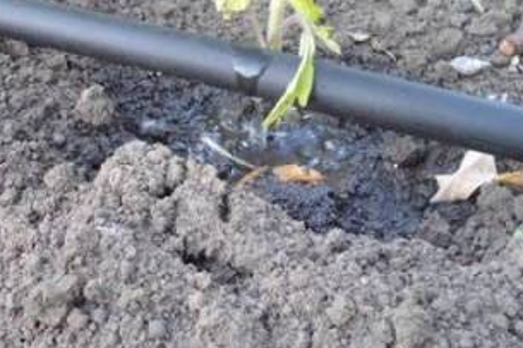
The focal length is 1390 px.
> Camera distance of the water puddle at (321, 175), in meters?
0.577 m
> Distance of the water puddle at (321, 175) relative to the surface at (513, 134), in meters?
0.084 m
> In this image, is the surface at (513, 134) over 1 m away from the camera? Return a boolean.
false
